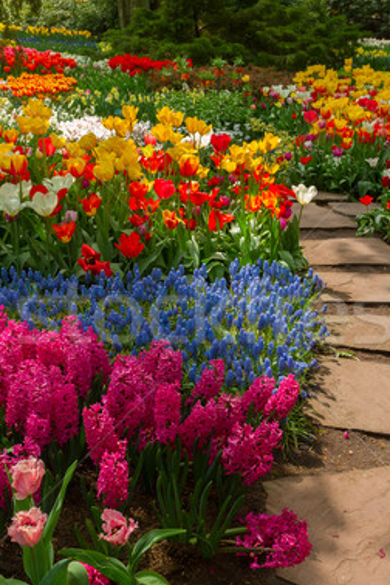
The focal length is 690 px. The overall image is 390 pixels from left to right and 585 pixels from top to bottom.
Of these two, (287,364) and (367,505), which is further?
(287,364)

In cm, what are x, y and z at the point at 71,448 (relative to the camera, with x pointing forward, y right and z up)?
(208, -37, -47)

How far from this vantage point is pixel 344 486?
2.39 m

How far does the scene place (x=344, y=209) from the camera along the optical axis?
17.9ft

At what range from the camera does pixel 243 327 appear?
3200mm

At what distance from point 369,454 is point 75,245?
6.19 ft

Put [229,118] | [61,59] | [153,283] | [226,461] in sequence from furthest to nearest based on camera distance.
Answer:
[61,59] > [229,118] > [153,283] > [226,461]

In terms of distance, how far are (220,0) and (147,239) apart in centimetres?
953

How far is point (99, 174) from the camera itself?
3393mm

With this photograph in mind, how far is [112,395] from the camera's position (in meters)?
2.05

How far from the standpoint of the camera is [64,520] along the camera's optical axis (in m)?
2.12

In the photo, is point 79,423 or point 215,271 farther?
point 215,271

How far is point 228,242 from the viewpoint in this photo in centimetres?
399

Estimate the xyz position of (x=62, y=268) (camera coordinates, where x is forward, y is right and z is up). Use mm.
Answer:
(3590, -681, 123)

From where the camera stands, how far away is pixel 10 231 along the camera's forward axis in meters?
3.74

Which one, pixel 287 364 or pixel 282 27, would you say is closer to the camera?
pixel 287 364

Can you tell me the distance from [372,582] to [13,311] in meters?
1.90

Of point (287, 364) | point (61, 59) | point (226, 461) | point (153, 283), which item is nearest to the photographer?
point (226, 461)

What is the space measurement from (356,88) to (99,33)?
13738mm

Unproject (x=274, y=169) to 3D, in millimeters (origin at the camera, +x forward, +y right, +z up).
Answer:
(4002, 465, 716)

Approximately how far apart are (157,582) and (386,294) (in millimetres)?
2661

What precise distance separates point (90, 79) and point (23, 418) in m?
8.51

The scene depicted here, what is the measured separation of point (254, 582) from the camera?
1.98m
